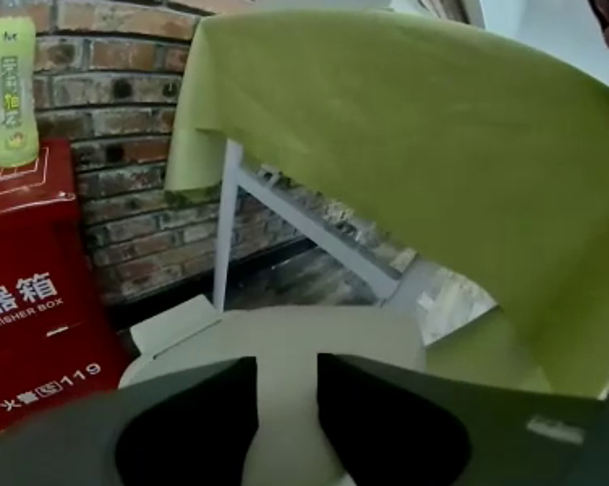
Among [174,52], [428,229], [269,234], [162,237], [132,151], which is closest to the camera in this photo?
[428,229]

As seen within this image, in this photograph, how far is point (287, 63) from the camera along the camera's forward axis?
0.235m

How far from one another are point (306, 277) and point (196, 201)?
56.9cm

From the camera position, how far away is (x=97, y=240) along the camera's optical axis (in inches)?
16.02

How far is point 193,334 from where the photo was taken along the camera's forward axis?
0.249m

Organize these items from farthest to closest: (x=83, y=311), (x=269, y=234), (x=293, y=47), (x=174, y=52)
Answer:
(x=269, y=234), (x=174, y=52), (x=83, y=311), (x=293, y=47)

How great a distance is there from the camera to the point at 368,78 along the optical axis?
188 mm

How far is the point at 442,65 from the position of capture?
148mm

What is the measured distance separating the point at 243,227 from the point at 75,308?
522 mm

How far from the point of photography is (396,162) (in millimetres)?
201

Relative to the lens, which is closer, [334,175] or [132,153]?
[334,175]

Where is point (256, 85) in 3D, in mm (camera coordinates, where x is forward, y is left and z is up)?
(277, 58, 204)

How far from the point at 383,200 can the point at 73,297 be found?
1.323 ft

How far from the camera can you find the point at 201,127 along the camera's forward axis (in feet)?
1.299

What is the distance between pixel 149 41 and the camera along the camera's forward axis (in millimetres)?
283

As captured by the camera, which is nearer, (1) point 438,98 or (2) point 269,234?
(1) point 438,98

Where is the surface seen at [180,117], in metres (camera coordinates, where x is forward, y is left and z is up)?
(0.379, 0.221, 0.230)

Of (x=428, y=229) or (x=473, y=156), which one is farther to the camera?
(x=428, y=229)

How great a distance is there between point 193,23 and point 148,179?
0.310 meters

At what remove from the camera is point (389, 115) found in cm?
18.9

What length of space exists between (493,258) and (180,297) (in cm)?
76.2

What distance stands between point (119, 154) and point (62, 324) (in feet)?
1.003

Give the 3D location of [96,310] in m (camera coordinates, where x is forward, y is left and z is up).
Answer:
(0.293, 0.319, -0.107)
